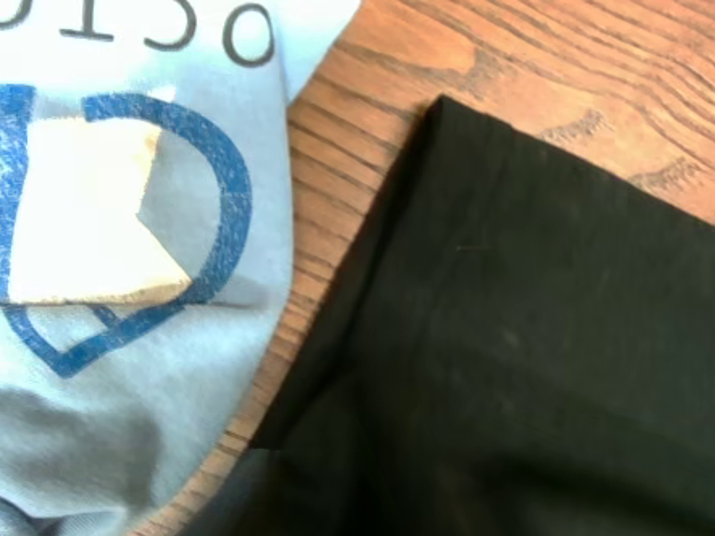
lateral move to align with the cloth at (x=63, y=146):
left: 65 millimeters
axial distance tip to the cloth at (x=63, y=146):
48 millimeters
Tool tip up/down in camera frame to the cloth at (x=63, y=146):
up
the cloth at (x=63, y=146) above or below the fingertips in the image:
above
